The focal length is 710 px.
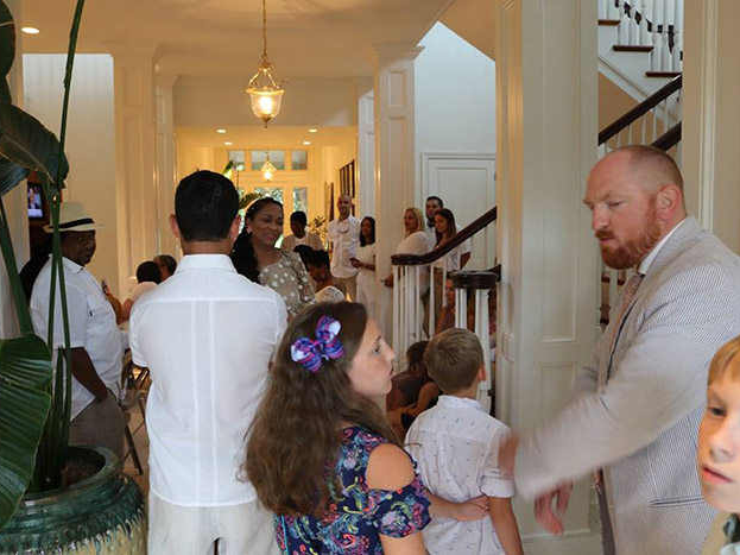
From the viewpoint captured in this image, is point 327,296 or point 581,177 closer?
point 581,177

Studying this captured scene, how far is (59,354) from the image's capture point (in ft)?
6.36

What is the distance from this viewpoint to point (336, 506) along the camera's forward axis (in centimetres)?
142

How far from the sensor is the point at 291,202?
2013 centimetres

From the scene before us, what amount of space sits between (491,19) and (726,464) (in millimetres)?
5895

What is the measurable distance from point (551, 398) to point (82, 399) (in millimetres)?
2058

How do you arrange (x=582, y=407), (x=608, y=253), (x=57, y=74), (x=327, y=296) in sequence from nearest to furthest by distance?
(x=582, y=407), (x=608, y=253), (x=327, y=296), (x=57, y=74)

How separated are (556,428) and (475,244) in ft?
26.2

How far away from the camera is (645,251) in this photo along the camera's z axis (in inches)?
68.2

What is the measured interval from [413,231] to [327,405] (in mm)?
5330

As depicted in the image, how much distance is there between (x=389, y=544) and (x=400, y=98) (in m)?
6.31

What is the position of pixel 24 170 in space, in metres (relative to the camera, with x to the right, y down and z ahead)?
(-1.01, -0.31, 2.05)

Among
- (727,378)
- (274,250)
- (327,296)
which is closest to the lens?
(727,378)

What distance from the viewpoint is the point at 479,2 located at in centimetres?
589

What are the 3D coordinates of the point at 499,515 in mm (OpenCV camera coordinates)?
(415, 762, 2278)

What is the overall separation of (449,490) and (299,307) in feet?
3.79

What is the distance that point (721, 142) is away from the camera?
6.62 ft

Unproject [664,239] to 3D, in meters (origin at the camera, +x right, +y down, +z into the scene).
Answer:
(0.70, -0.09, 1.70)

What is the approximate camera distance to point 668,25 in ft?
20.9

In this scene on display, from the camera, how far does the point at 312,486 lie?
140 cm

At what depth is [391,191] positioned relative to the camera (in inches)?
285

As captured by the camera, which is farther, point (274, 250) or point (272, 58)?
point (272, 58)
